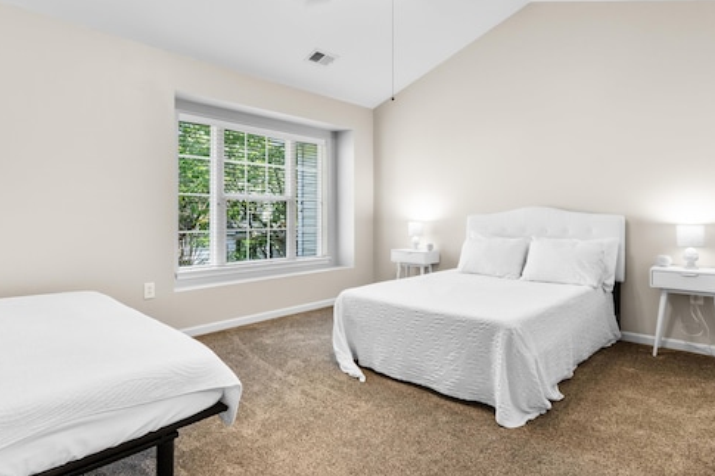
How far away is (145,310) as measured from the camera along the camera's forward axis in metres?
3.54

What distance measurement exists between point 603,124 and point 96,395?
400cm

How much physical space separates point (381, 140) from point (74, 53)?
3.22 meters

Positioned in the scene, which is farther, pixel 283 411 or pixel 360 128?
pixel 360 128

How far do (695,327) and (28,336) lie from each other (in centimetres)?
419

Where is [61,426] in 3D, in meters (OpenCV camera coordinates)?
(-0.87, 0.55, 1.36)

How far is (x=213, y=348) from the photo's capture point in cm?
354

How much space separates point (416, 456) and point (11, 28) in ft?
11.1

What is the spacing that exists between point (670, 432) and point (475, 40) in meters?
3.70

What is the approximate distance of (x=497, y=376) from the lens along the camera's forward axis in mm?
2353

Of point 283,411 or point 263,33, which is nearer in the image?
point 283,411

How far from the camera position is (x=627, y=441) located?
2.14m

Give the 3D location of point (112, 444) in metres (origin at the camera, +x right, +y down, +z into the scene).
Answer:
(-0.77, 0.65, 1.48)

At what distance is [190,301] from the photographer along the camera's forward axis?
12.5 feet

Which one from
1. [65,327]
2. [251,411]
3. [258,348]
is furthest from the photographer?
[258,348]

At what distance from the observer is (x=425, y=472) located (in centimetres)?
191

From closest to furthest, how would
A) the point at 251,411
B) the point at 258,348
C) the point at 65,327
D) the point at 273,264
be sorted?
the point at 65,327, the point at 251,411, the point at 258,348, the point at 273,264

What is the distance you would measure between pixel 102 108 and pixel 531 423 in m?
3.37

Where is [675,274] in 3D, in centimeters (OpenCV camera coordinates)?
(221, 25, 317)

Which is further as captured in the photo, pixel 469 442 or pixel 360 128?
pixel 360 128

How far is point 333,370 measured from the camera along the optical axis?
307 cm

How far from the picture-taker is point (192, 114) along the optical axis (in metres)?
3.98

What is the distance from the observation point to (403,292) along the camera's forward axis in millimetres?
3118
